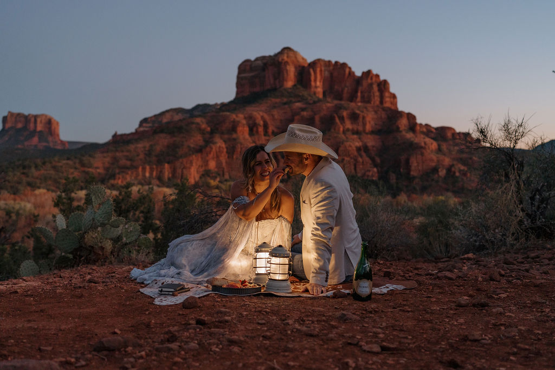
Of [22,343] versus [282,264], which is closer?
[22,343]

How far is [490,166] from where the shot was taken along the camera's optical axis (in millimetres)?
9172

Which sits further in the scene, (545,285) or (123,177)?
(123,177)

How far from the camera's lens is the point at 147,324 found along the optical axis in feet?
10.3

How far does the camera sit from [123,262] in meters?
6.70

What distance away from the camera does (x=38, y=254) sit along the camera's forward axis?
9.22 meters

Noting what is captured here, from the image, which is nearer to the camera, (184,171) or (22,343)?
(22,343)

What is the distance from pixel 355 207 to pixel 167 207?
500 centimetres

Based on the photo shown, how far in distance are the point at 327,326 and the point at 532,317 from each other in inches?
64.3

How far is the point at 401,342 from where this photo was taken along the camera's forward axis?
2.72 metres

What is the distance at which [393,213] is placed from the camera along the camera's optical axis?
9844 millimetres

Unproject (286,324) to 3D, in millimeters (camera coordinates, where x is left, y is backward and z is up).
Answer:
(-66, -3096, -1034)

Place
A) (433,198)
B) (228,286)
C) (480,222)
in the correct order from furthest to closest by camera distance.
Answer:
1. (433,198)
2. (480,222)
3. (228,286)

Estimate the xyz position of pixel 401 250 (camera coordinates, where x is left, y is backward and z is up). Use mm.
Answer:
(-2540, -8516, -1339)

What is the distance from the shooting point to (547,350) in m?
2.54

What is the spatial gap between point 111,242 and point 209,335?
4564 mm

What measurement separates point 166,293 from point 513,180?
254 inches

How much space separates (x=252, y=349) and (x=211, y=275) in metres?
2.02

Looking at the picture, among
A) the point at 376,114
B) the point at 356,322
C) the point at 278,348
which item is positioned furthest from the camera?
the point at 376,114

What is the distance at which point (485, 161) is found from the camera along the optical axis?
923cm

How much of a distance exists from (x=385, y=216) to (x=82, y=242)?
575 centimetres

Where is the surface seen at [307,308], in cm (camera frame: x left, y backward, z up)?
(-26, -354, -105)

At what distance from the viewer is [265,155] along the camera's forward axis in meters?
4.62
